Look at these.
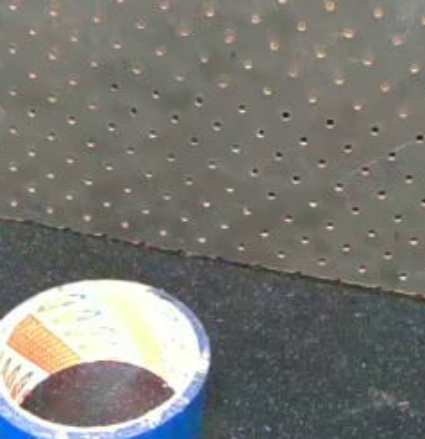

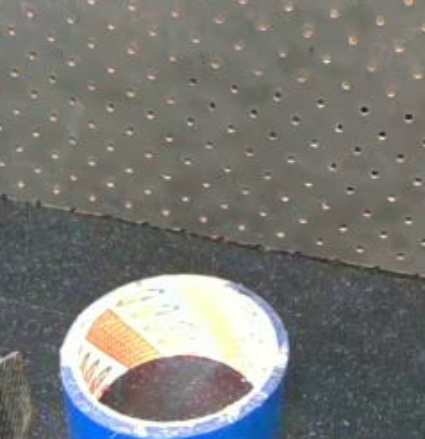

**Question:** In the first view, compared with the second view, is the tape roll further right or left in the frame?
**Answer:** Left

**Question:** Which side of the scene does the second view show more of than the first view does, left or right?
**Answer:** Left

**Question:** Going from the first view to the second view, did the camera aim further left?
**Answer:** Yes

